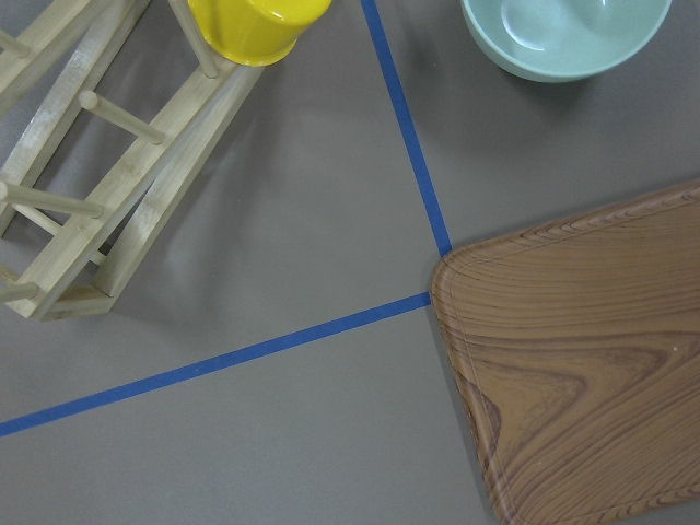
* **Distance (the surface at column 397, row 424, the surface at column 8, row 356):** 30.4 centimeters
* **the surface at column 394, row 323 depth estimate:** 37.7 centimeters
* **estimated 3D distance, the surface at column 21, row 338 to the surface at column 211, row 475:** 18.2 centimeters
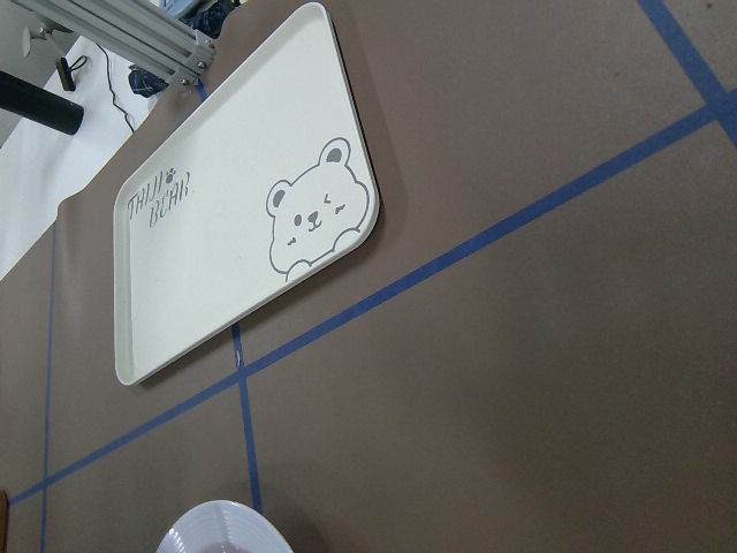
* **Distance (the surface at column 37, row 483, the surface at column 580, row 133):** 75.4 centimeters
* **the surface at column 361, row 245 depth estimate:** 40.8 centimeters
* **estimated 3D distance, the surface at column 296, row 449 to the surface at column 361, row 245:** 16.3 centimeters
